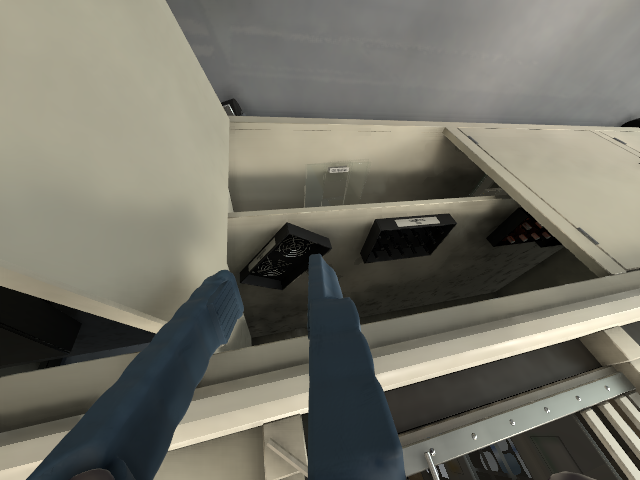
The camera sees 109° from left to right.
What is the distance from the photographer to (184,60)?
375mm

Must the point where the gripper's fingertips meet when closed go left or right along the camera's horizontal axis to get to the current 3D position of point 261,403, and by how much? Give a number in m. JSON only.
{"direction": "left", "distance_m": 0.042}

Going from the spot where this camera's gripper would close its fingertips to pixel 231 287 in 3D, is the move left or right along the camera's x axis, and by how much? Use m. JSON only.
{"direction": "left", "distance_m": 0.059}

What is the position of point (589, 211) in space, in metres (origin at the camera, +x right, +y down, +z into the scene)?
(0.573, -0.061, 0.495)

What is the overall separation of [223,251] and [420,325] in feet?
0.863

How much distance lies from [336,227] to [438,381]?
321mm

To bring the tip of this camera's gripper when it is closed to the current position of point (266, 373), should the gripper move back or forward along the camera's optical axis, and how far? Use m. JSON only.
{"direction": "forward", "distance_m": 0.024}

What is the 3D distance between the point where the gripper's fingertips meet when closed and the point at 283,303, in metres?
0.605

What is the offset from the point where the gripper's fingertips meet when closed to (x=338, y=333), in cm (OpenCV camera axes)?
(1.4, 0.8, -9.9)

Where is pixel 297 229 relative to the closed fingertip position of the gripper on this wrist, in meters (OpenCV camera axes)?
(-0.039, -0.050, 0.281)

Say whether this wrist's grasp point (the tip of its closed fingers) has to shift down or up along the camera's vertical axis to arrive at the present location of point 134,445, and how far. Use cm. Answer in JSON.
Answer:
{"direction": "down", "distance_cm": 4.0}

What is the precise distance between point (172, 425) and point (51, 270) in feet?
0.311

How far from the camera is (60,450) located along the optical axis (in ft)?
0.222

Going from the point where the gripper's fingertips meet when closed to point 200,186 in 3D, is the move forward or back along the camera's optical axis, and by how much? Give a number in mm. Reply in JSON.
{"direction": "forward", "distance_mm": 101}

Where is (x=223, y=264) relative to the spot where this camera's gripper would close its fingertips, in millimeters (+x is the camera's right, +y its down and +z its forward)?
(-112, 1, 96)

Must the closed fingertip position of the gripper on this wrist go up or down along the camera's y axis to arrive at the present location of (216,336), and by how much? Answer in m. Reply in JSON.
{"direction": "down", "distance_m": 0.032}

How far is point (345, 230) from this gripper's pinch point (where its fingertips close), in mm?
348

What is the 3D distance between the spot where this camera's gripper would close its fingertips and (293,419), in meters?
0.177

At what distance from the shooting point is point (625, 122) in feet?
3.620

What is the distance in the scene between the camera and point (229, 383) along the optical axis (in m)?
0.206
